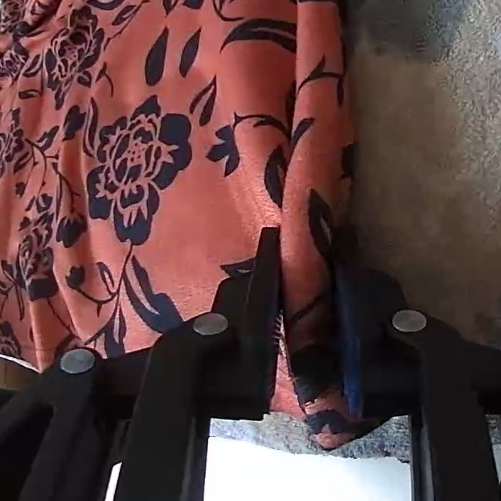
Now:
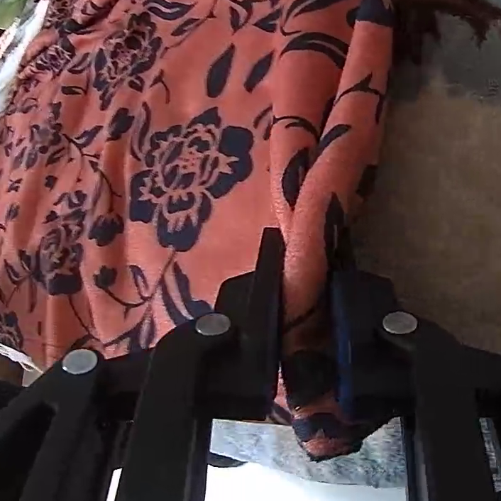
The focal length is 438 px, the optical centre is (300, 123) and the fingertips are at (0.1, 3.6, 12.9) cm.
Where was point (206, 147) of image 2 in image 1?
[149, 137]
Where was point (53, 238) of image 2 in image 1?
[27, 245]
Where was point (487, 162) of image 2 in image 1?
[418, 122]
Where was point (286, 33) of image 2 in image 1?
[225, 18]
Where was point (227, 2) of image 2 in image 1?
out of view
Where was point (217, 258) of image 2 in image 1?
[168, 249]
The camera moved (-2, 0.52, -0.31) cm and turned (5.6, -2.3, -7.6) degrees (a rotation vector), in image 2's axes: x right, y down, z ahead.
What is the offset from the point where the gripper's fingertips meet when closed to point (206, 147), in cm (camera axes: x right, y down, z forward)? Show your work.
In image 1: (149, 137)
Lens distortion: too large to triangulate
Estimated depth: about 19.6 cm
Right of the camera = (x - centre x) * depth / focal length = (206 - 300) * 19.6 / 438 = -4.2 cm
Down from the camera = (y - centre y) * depth / focal length = (147 - 123) * 19.6 / 438 = 1.1 cm
From the fingertips = (right, down, depth) - fingertips = (-4.2, 1.1, 19.6) - (0.1, 3.6, 12.9) = (-4.3, -2.5, 6.7) cm
Between the fingers? no
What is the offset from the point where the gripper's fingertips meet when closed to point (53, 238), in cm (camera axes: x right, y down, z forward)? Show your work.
In image 1: (27, 245)
Lens distortion: too large to triangulate
Estimated depth: about 23.1 cm
Right of the camera: about -15.1 cm
Down from the camera: about 7.1 cm
From the fingertips = (right, down, depth) - fingertips = (-15.1, 7.1, 23.1) - (0.1, 3.6, 12.9) = (-15.2, 3.5, 10.2) cm
Between the fingers? no
